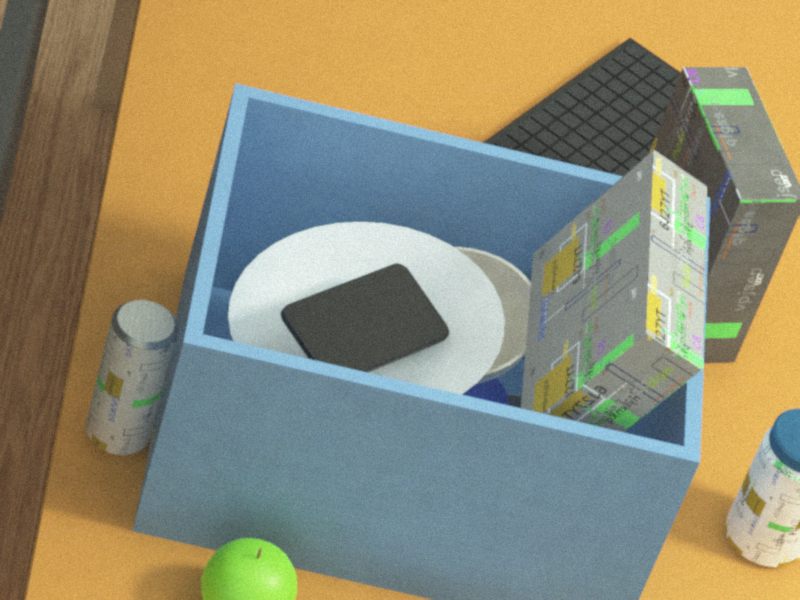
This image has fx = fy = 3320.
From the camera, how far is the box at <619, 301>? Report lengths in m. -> 2.54 m
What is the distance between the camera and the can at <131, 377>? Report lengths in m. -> 2.61 m
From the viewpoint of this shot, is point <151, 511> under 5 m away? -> Yes
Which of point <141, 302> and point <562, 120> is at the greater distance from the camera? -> Point <562, 120>
